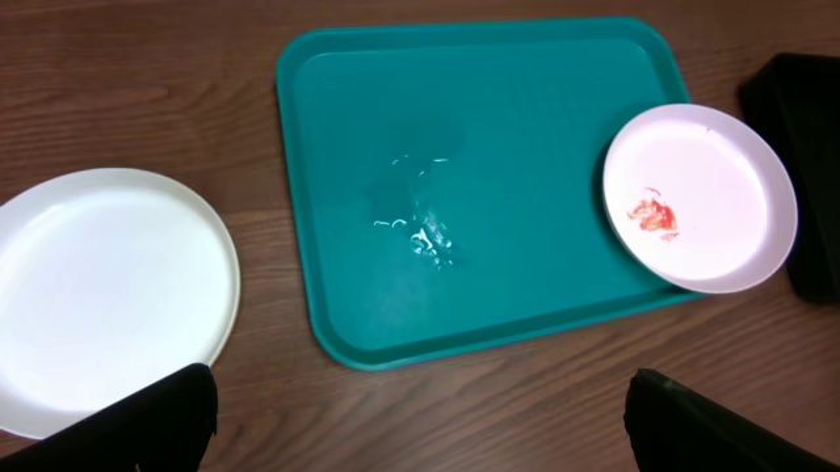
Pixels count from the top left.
Of the round white plate at (692, 168) and the turquoise tray at (453, 119), the fingertips are closer to the turquoise tray.
